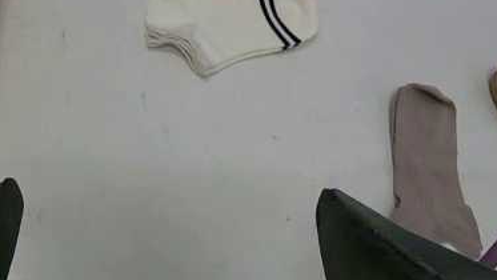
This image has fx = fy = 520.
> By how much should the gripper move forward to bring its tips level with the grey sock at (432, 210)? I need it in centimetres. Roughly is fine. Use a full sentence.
In the gripper's forward direction, the gap from the tips to the grey sock at (432, 210) measures 19 centimetres.
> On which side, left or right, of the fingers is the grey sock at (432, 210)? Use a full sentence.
Compared with the jaws, the grey sock at (432, 210) is off to the right.
